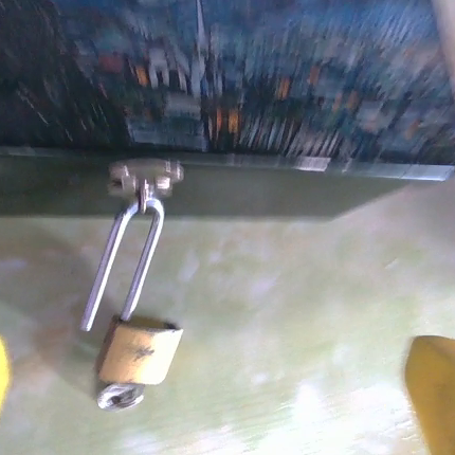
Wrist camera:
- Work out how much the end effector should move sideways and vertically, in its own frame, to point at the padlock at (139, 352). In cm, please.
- To line the gripper up with the padlock at (139, 352) in its own frame, it should move 2.7 centimetres left and 6.4 centimetres down.
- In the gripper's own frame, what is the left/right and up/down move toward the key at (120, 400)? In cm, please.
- To line the gripper up with the key at (120, 400) in its own frame, it should move 3.7 centimetres left and 9.0 centimetres down.
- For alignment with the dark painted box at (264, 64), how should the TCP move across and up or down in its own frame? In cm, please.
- To line the gripper up with the dark painted box at (264, 64) in its own frame, it should move 1.9 centimetres right and 4.4 centimetres up.
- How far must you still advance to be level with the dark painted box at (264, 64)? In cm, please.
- The dark painted box at (264, 64) is 7.9 centimetres ahead.
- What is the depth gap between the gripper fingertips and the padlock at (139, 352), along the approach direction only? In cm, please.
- That'd be 4.9 centimetres.
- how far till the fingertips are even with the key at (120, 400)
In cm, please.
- 4.5 centimetres or so.
